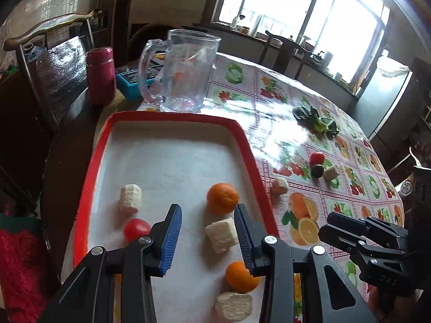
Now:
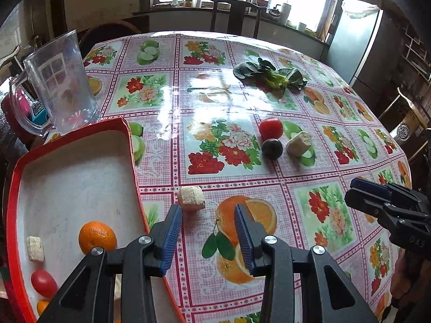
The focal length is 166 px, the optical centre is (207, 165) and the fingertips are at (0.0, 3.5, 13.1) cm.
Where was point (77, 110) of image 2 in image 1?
[182, 97]
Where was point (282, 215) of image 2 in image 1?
[321, 211]
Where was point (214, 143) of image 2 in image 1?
[285, 158]
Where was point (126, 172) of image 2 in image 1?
[235, 160]
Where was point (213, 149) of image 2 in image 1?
[285, 161]
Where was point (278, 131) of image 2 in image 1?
[322, 161]
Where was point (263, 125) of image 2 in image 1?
[313, 154]
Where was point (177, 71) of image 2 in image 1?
[256, 98]
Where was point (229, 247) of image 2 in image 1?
[295, 221]
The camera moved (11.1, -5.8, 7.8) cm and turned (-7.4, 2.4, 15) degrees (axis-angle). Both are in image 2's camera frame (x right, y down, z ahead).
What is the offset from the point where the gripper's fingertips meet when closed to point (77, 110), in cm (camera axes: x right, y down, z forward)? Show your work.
Same point in image 1: (182, 97)
Lens distortion: too large to triangulate
Depth by eye ≈ 17.2 cm
Right of the camera ≈ -18.4 cm
Down from the camera ≈ -7.8 cm
From the fingertips = (right, down, depth) − fingertips = (-18.4, -7.8, 17.2) − (0.0, 3.5, 13.1) = (-18.4, -11.3, 4.1) cm
Would closing now pinch that exact spot? no
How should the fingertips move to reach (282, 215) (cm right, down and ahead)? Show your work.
Same point in image 1: (321, 211)
Lens distortion: large, but it has little effect on this depth
Without the rotation = (321, 211) rotated by (7.4, -2.4, -15) degrees = (314, 159)
Disparity in y = 159 − 215 = -56 px
Pixels from centre = 159 − 165 = -6 px
Depth = (focal length × move down − pixels from centre × move ahead) / disparity = (166 × (-5.8) − (-6) × 7.8) / (-56) = (-962.8 − (-46.8)) / (-56) = -916 / (-56) = 16.4 cm
Right of the camera ≈ 8.3 cm
Down from the camera ≈ 5.4 cm
From the fingertips = (right, down, depth) − fingertips = (8.3, 5.4, 16.4) − (0.0, 3.5, 13.1) = (8.3, 1.9, 3.3) cm
Would closing now pinch that exact spot? no
